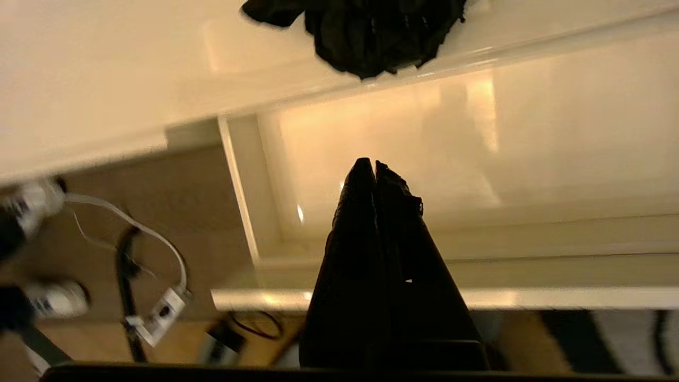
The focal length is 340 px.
Input: Please tell me the depth of the surface at x=51, y=146 as seen from the camera.
Output: About 0.379 metres.
Input: Please tell me the depth of the umbrella @ x=371, y=32 as seen from the camera.
Output: About 0.215 metres.
Input: Please tell me the depth of the surface at x=232, y=58 as seen from the camera.
Output: About 0.295 metres.
Input: Please tell me the depth of the surface at x=227, y=29 as seen from the camera.
Output: About 0.291 metres.
Input: Please tell me the depth of the surface at x=278, y=66 as seen from the camera.
Output: About 0.285 metres.
Input: Please tell me the depth of the surface at x=60, y=102 as seen from the camera.
Output: About 0.362 metres.
Input: Which sits closer to the camera, the surface at x=56, y=306 or the surface at x=339, y=59, in this frame?
Output: The nearer one is the surface at x=339, y=59.
